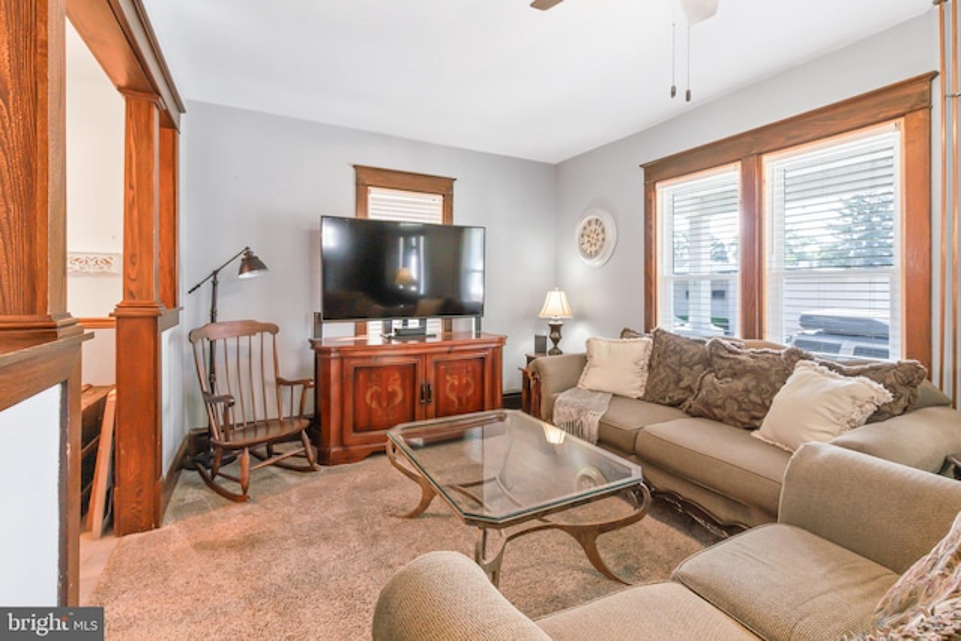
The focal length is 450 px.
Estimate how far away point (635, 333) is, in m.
3.43
